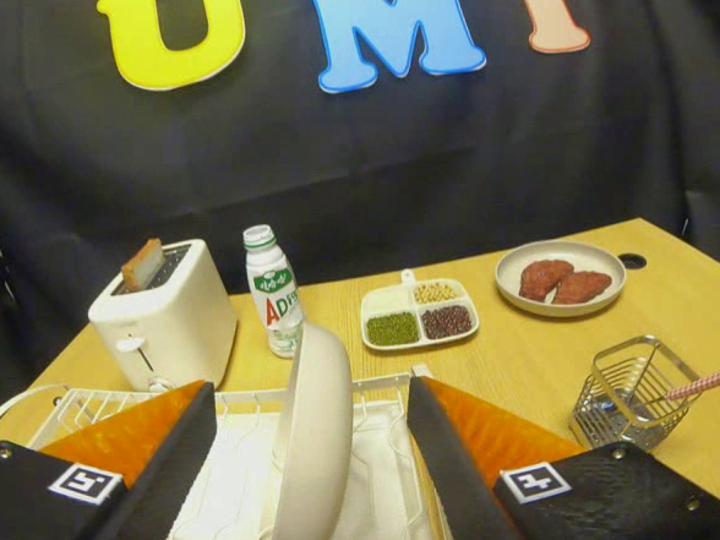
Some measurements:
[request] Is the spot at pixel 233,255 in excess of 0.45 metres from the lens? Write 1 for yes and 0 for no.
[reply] 1
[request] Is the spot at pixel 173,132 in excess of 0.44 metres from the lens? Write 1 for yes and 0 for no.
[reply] 1
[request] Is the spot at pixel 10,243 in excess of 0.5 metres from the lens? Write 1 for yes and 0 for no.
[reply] 1
